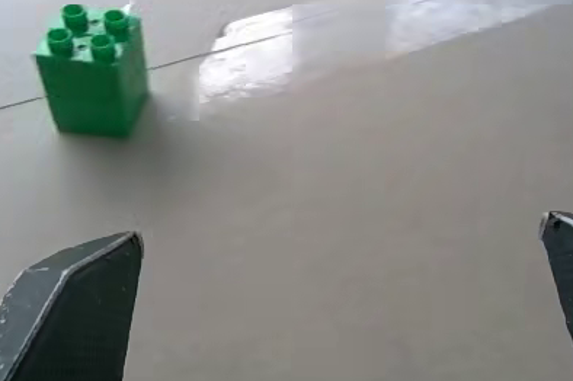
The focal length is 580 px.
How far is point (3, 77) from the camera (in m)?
0.260
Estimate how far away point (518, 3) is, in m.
0.332
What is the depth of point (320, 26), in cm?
30.4
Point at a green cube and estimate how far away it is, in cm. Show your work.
Pixel: (90, 60)
Opposite edges: (85, 132), (98, 11)
Size in the image = √((98 − 85)² + (132 − 11)²) = 122 px
Real size ≈ 4.9 cm
Distance = focal length × real size ÷ size in the image = 580 × 4.9 ÷ 122 = 23.3 cm
